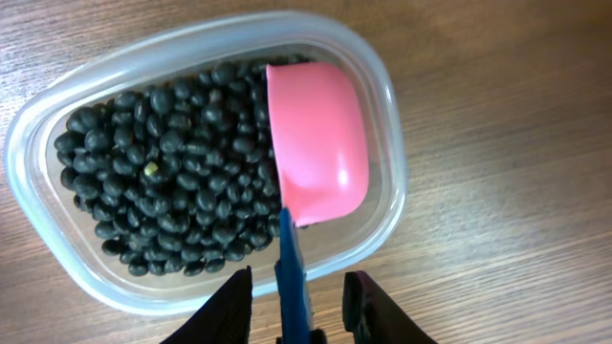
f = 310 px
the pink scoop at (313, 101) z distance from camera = 12 centimetres.
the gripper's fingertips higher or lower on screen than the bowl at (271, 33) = Lower.
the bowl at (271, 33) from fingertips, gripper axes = Left: 1 centimetre, up: 7 centimetres, forward: 5 centimetres.
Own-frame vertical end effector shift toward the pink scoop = Up.
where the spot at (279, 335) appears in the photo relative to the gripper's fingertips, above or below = Below.
